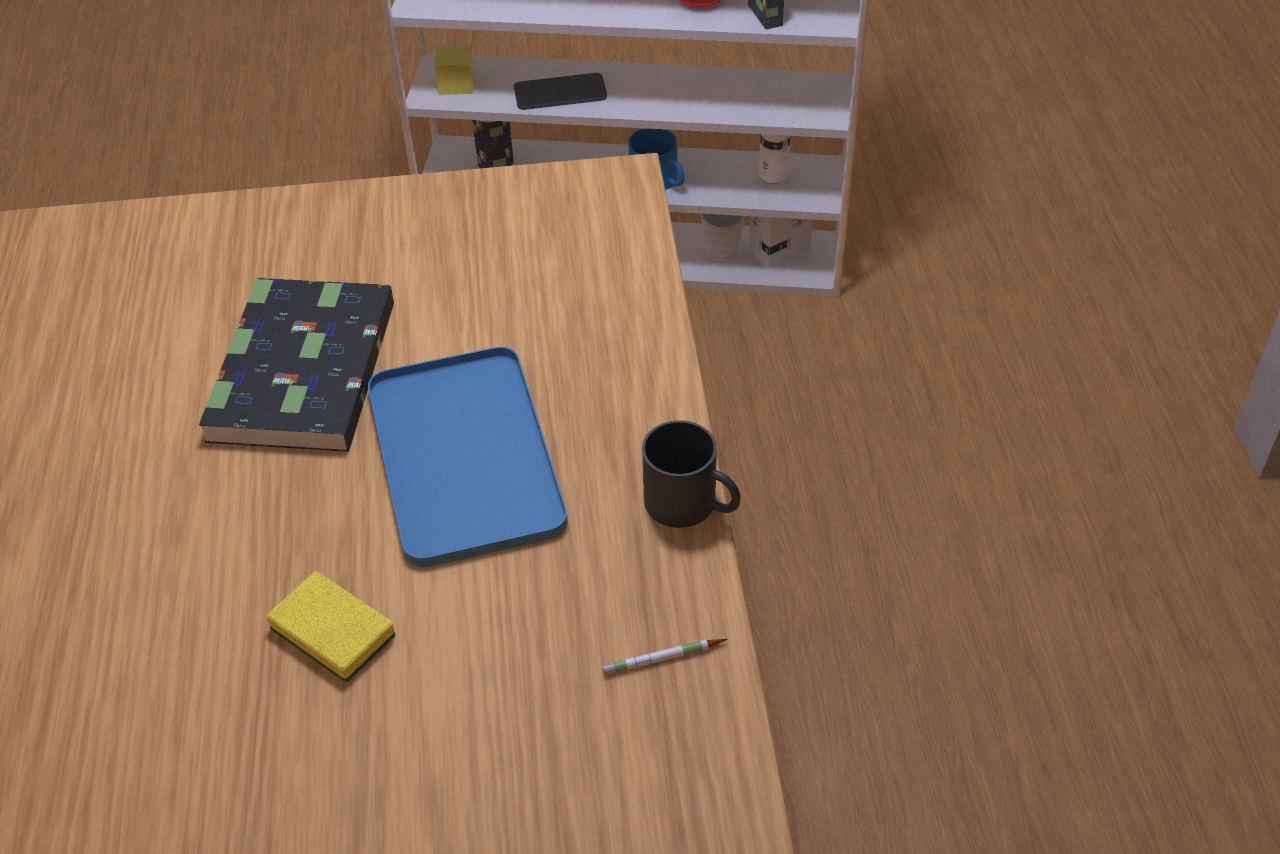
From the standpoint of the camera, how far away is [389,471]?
1.730m

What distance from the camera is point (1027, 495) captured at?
2.517m

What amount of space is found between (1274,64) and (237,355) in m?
2.462

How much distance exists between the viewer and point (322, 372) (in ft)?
5.902

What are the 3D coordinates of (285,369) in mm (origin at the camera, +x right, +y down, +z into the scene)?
(-416, -67, 1804)

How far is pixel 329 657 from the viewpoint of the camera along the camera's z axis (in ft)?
5.047

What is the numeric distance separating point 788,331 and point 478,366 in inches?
41.73

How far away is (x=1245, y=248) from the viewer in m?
2.910

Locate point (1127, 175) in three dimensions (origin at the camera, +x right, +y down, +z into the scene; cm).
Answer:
(97.1, -50.1, 306.3)

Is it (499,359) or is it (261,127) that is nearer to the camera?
(499,359)

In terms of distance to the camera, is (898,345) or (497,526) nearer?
(497,526)

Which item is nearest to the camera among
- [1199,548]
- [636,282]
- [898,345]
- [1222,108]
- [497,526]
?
[497,526]

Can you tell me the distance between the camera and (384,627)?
156.1 centimetres

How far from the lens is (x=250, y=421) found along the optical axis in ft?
5.738

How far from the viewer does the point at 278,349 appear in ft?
5.992

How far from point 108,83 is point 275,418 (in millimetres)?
1914

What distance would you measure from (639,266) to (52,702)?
86.6 centimetres
